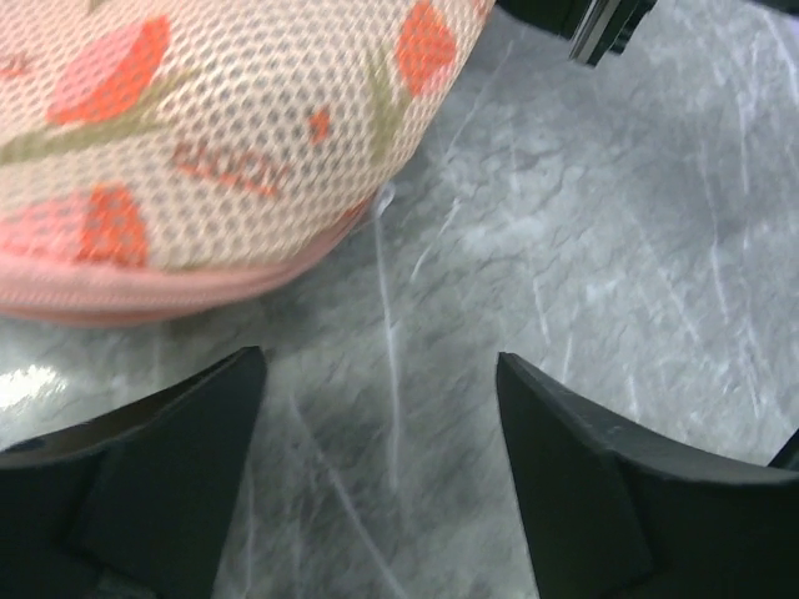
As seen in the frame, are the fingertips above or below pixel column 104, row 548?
Above.
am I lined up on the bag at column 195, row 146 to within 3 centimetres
No.
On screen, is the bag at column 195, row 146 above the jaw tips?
Yes.
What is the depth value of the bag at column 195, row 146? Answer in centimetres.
~9.5 centimetres.
